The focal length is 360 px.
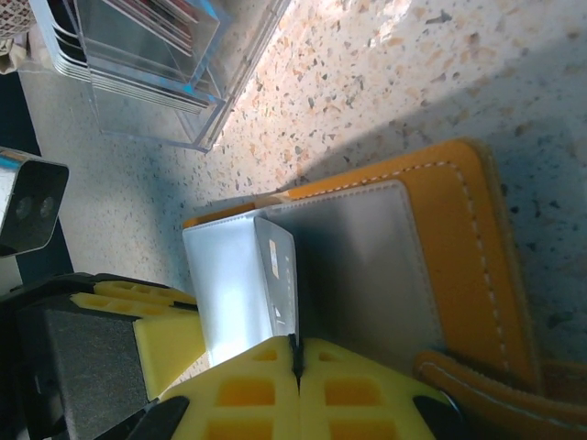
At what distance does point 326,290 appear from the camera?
10.9cm

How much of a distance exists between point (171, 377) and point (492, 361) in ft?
0.42

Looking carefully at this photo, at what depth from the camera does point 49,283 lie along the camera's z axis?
170 mm

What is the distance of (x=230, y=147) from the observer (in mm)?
147

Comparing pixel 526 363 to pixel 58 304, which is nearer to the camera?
pixel 526 363

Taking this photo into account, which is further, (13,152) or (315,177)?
(13,152)

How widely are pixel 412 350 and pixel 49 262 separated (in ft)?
2.58

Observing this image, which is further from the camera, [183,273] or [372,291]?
[183,273]

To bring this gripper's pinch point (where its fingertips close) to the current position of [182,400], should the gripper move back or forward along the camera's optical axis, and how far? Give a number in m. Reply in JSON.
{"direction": "back", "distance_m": 0.031}

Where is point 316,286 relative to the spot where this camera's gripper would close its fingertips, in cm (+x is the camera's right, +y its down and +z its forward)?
(0.6, -1.5, 2.0)

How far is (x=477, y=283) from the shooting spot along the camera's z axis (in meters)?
0.07

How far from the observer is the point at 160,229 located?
0.774ft

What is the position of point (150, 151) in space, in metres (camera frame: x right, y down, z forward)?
(-0.087, -0.044, 0.216)

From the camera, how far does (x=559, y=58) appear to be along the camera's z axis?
61 millimetres

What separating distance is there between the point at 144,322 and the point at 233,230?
0.05 meters

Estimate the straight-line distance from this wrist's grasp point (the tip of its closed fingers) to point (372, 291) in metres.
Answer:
0.03

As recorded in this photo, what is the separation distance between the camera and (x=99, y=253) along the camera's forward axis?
1.370 ft

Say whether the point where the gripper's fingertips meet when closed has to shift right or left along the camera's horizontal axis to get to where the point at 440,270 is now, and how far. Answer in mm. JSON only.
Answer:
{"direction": "right", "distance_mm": 30}

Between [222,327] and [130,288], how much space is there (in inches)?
2.34

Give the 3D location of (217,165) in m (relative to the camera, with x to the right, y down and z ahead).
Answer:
(-0.034, -0.026, 0.159)

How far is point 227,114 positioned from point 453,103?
3.64 inches

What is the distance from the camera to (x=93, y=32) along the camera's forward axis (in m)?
0.09

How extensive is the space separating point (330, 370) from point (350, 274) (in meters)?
0.03

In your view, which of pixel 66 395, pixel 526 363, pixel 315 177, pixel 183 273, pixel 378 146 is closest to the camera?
pixel 526 363

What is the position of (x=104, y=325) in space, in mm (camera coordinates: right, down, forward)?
(-75, 40, 139)

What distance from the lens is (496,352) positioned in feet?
0.23

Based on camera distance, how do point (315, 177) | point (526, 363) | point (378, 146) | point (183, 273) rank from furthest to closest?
point (183, 273) → point (315, 177) → point (378, 146) → point (526, 363)
